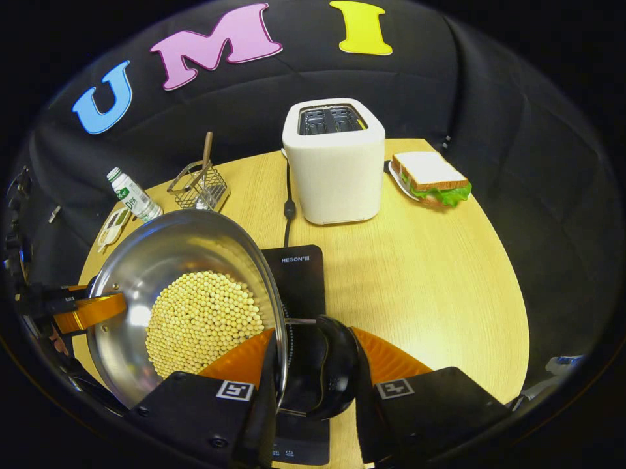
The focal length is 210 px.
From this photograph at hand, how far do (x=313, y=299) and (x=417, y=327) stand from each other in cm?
14.4

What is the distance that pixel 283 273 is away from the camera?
10.00 inches

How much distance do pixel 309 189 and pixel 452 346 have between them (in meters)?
0.31

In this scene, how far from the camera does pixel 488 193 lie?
594 mm

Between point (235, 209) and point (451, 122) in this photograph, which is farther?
point (451, 122)

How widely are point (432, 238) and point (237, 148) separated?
27.04 inches

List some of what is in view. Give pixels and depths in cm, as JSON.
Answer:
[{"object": "white toaster", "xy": [334, 159], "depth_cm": 23.3}, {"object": "pot", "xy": [154, 260], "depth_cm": 20.4}, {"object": "sandwich", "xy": [432, 177], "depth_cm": 31.0}, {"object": "black induction cooktop", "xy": [301, 273], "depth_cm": 24.9}, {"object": "wooden table", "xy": [435, 273], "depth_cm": 26.2}]

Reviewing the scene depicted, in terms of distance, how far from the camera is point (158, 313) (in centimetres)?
18.9

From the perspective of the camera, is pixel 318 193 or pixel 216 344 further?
pixel 318 193

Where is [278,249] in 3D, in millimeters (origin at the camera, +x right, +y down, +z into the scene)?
(-47, 22, 281)

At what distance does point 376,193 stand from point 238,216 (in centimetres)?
27.1

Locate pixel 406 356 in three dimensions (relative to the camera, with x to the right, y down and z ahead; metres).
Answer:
(0.049, 0.071, 0.083)

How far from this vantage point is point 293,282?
9.60 inches

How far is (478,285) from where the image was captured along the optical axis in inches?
9.12

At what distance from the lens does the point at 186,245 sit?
0.21m

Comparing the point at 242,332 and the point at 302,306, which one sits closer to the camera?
the point at 242,332

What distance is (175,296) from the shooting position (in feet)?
0.66

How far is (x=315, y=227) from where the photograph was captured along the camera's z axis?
35.7 cm
